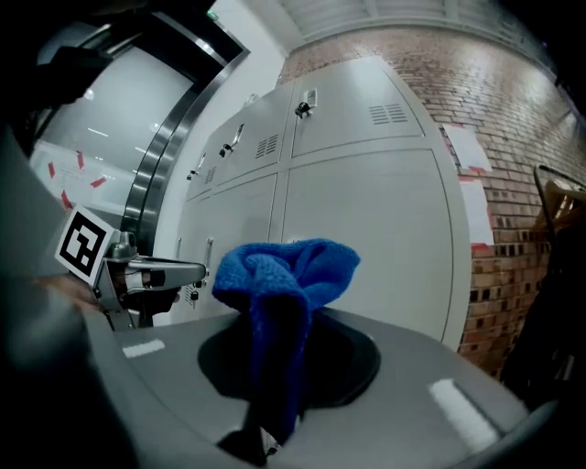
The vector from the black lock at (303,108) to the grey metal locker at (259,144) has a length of 15.7 cm.
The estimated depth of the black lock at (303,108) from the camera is 26.4 cm.
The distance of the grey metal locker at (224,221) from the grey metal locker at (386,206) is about 36.6 cm.
